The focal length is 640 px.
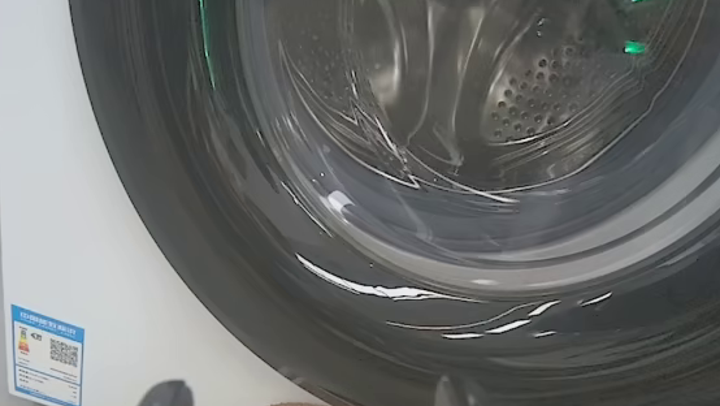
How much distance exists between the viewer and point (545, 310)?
44.2cm

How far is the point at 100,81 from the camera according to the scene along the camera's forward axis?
41.4 centimetres

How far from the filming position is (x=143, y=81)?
41.2cm

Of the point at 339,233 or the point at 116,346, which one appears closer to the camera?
the point at 339,233

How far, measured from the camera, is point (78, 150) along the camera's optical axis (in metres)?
0.469

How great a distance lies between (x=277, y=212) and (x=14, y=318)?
28.9cm

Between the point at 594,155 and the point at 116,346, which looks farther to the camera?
the point at 116,346

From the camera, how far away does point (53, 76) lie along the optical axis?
17.60 inches

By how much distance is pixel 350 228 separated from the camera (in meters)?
0.469

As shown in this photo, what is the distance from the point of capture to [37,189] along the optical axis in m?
0.486

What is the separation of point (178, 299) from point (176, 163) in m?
0.140

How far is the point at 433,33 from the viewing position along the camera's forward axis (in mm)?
452

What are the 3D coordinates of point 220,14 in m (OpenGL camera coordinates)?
(-0.087, 0.114, -0.418)

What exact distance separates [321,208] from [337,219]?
14mm

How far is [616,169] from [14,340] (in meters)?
0.529

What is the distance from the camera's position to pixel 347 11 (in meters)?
0.452

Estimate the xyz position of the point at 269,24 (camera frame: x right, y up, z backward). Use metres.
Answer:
(-0.060, 0.115, -0.446)

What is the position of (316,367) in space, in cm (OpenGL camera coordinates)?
(-3.2, -12.5, -46.6)

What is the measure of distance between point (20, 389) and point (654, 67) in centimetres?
60.9

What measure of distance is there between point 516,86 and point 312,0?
0.481ft
